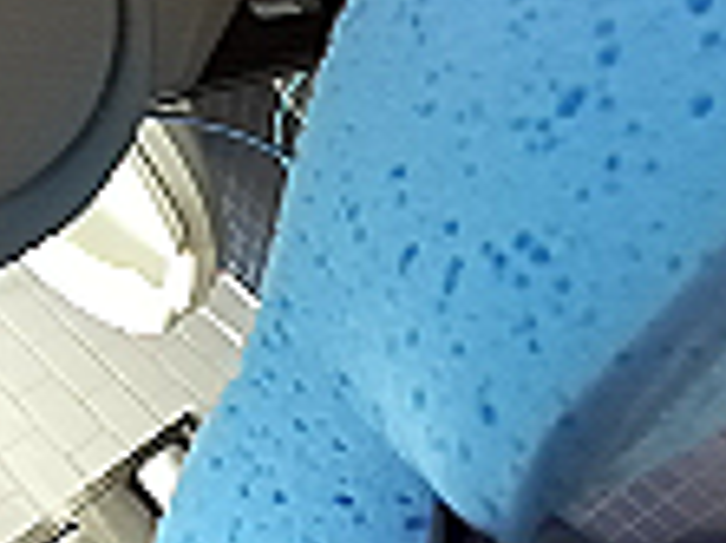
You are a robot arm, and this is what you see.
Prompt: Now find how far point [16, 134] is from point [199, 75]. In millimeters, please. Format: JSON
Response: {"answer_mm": 93}

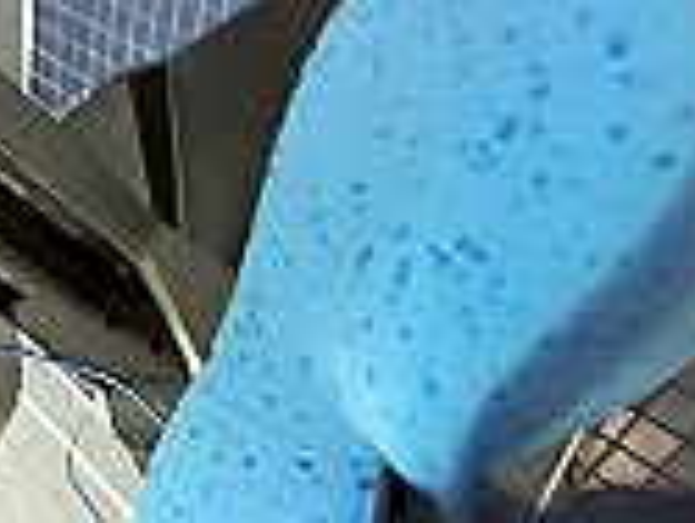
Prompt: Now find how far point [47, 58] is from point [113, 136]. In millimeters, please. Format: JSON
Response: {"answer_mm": 742}

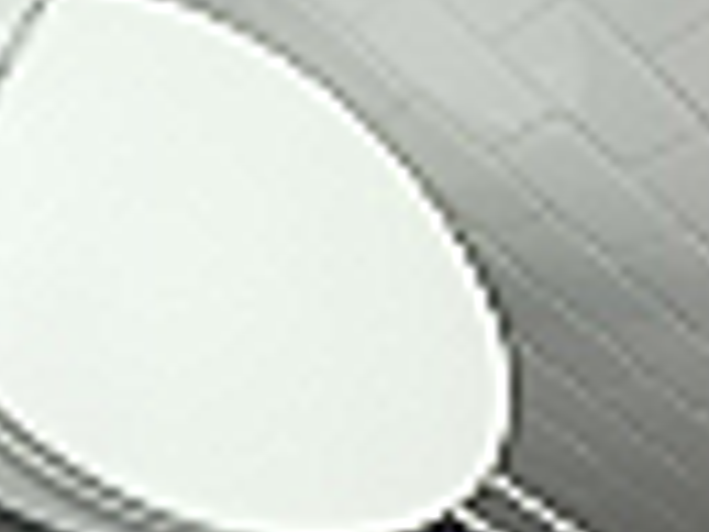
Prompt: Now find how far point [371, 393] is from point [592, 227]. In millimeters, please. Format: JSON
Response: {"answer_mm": 272}

